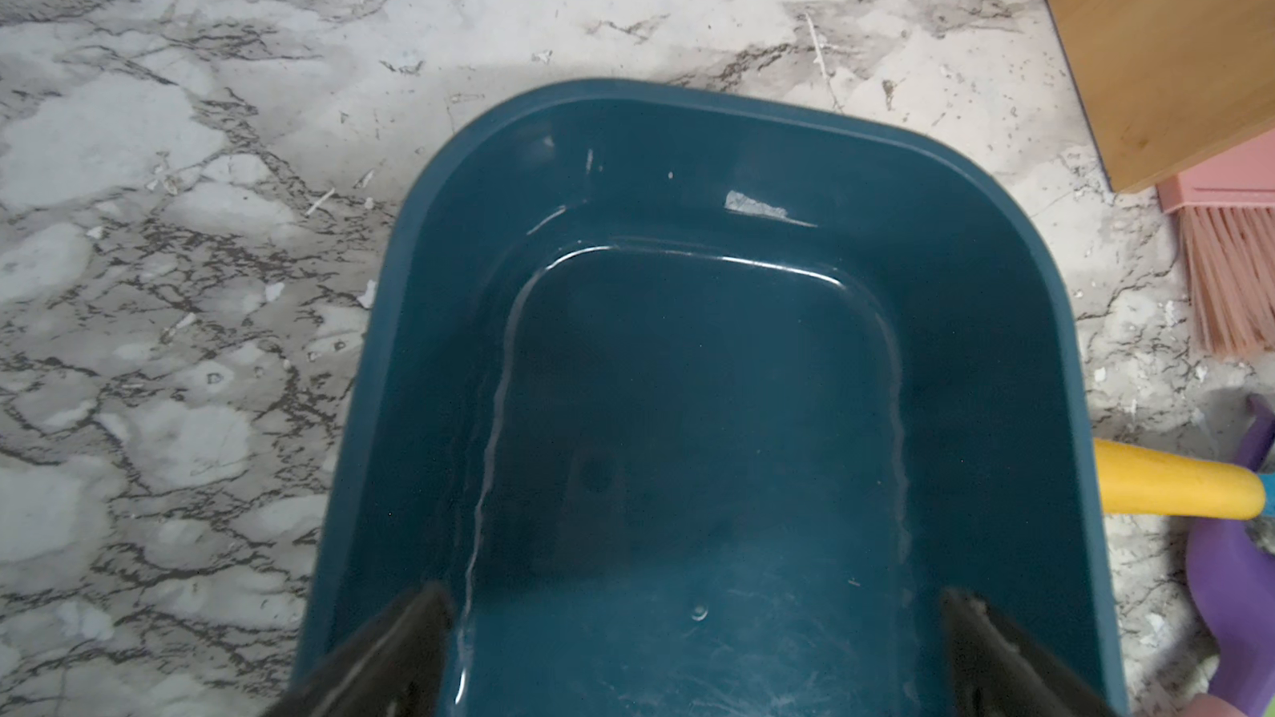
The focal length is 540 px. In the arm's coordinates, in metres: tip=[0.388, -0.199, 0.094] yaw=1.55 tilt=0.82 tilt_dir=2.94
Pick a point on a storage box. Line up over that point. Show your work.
Storage box: pixel (664, 155)
Going straight down, the gripper lands at: (645, 572)
Error right in the picture ≈ -0.002 m
Error up in the picture ≈ 0.102 m
Picture right, in the arm's axes = (cos(yaw), sin(yaw)) = (cos(1.55), sin(1.55)) = (0.021, 1.000)
Picture up, in the arm's axes = (-sin(yaw), cos(yaw)) = (-1.000, 0.021)
Move = error right * picture right + error up * picture up = -0.002 * (0.021, 1.000) + 0.102 * (-1.000, 0.021) = (-0.102, 0.000) m
Target = tip + move = (0.388, -0.199) + (-0.102, 0.000) = (0.286, -0.199) m
Length of the move = sqrt((-0.102)^2 + 0.000^2) = 0.102 m
Lined up to begin with (within 0.02 m)? 0.102 >= 0.02, so no
